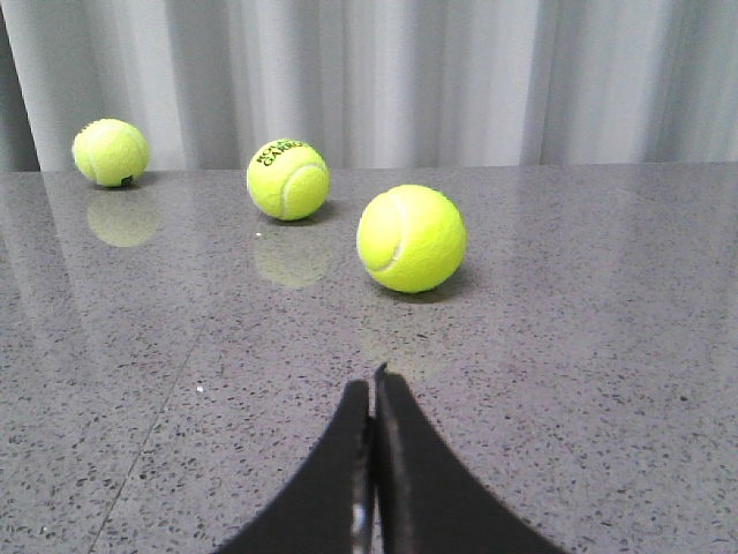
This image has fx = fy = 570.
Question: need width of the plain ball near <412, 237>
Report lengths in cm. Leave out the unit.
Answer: 6.6

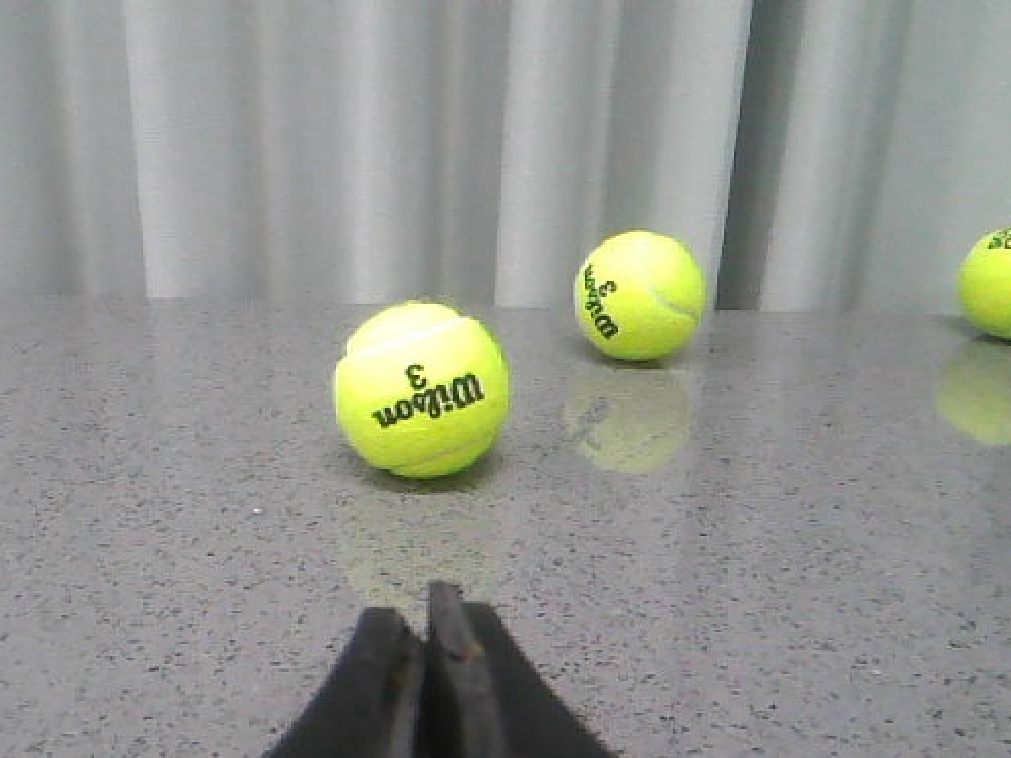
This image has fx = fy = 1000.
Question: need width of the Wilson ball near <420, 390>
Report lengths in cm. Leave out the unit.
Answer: 6.8

